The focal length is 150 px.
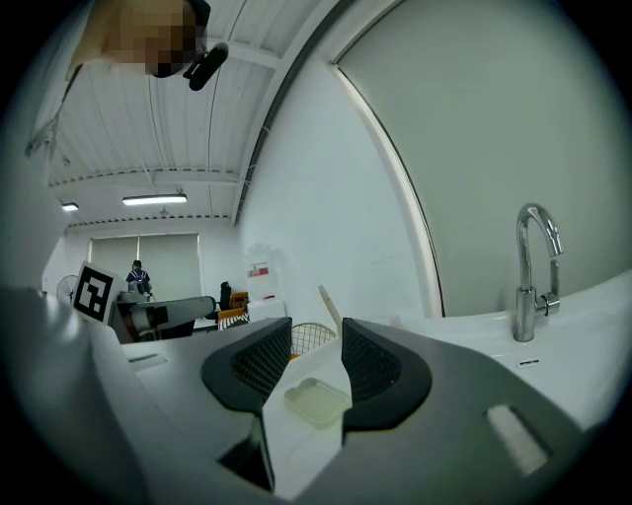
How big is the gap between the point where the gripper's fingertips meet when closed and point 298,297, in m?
0.93

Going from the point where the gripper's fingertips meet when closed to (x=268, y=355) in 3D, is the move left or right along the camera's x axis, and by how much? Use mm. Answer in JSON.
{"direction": "left", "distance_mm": 22}

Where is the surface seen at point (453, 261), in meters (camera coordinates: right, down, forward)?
(0.482, 0.049, 0.428)

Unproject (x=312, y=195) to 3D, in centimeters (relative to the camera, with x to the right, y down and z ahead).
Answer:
(-3.5, -29.4, 81.4)

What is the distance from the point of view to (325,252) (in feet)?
2.43

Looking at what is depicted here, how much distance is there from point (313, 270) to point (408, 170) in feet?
2.24

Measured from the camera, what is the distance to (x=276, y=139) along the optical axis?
4.057 ft

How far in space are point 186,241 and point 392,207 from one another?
4479mm

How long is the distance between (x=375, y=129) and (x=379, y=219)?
1.397ft

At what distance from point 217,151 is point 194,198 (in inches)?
55.99

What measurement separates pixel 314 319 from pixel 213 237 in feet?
11.93

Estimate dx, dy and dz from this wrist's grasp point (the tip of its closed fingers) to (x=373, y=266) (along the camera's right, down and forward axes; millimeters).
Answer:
(206, 15, 415)

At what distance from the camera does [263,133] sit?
1.49m

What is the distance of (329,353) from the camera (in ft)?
1.30

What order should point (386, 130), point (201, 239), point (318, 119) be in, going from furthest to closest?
1. point (201, 239)
2. point (318, 119)
3. point (386, 130)

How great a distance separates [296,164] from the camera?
947 mm

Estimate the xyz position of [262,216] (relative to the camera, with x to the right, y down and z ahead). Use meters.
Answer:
(-0.630, -0.353, 1.590)

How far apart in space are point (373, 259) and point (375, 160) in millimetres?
366

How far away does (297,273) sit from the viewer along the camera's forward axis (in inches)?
38.92

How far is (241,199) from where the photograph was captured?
261.5cm

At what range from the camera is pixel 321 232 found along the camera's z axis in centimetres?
75.9

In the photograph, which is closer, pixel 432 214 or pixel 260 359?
pixel 260 359

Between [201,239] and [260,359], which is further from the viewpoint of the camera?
[201,239]

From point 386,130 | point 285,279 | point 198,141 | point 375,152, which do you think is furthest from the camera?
point 198,141

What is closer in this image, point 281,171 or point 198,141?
point 281,171

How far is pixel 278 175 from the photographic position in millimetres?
1193

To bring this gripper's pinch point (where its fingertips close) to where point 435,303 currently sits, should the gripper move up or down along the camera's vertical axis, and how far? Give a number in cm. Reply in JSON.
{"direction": "down", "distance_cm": 12.1}
